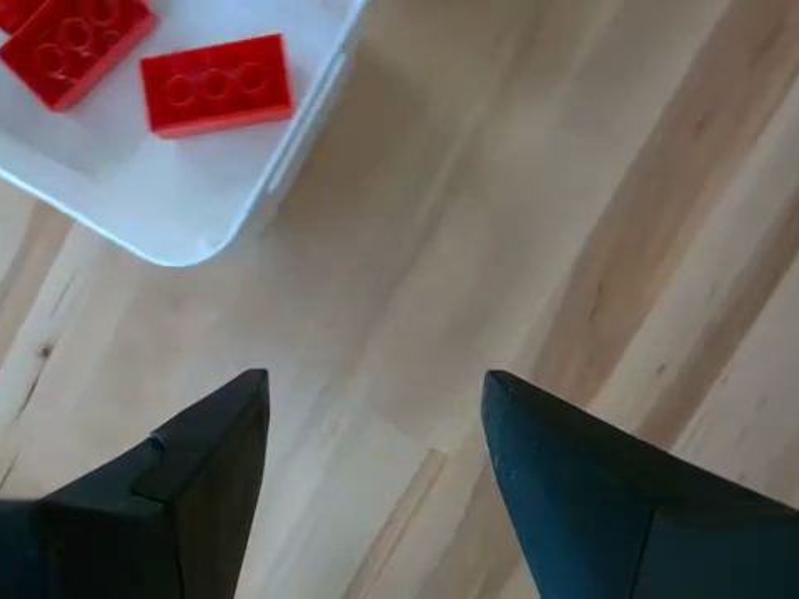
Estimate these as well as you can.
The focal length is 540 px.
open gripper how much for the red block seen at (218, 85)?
0.034 m

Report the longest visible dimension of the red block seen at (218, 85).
0.062 m

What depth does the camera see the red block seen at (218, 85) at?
0.237 m

